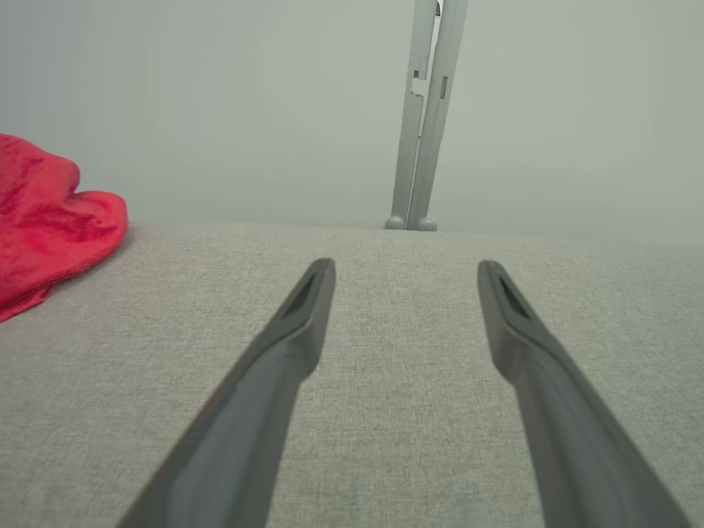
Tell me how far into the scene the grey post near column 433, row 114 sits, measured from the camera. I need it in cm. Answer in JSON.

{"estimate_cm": 59.4}

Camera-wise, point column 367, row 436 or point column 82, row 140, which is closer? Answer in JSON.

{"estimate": "point column 367, row 436"}

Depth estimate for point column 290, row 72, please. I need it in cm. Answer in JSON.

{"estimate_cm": 56.4}

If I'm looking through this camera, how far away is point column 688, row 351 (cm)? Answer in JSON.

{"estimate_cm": 23.4}

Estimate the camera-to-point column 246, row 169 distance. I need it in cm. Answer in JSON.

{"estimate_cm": 65.1}

